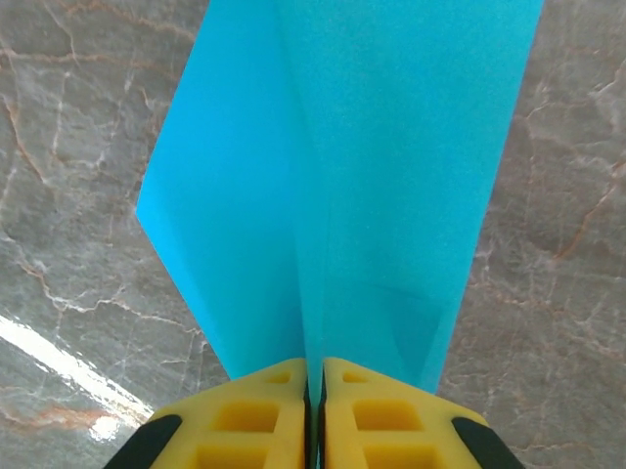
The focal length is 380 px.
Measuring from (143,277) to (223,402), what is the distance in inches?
1.99

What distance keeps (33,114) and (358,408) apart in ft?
0.370

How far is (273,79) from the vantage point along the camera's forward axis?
107mm

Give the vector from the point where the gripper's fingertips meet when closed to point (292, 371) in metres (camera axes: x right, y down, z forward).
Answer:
(-0.005, -0.006, -0.013)

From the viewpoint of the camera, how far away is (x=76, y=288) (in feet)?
0.337

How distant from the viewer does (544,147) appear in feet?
0.379

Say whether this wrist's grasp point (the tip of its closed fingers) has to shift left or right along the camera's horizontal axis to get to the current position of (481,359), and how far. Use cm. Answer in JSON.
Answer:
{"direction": "right", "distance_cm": 4.7}

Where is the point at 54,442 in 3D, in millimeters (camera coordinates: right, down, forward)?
(-69, 56, 100)

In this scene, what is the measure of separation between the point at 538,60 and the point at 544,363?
9.2 cm

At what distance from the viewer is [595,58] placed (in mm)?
119

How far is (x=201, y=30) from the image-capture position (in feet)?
0.355

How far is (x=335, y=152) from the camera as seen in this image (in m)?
0.107

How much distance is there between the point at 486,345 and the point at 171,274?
92 mm

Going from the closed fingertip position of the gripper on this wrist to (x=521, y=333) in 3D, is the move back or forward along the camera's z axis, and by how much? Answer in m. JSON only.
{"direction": "forward", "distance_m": 0.018}

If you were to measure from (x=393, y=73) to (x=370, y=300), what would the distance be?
6.5 centimetres

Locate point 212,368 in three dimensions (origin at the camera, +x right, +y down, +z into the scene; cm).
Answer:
(-2.9, 3.8, 10.4)

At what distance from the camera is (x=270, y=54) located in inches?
4.25

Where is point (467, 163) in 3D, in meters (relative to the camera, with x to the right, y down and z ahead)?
(0.044, -0.020, 0.111)

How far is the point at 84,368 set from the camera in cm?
10.2

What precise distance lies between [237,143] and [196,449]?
7.5 cm

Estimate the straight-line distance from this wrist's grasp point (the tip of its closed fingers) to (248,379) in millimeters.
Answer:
23

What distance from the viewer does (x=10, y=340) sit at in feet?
0.330
